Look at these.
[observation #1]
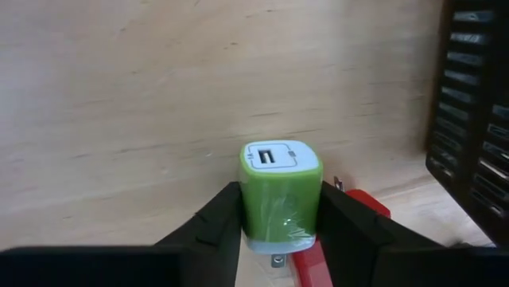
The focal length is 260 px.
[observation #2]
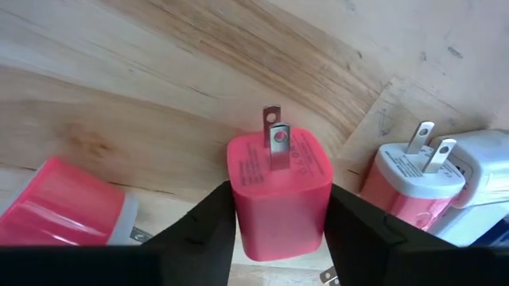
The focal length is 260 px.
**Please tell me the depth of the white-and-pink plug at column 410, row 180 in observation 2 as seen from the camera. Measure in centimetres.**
10.0

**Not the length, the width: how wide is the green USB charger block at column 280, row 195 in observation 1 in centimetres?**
2.6

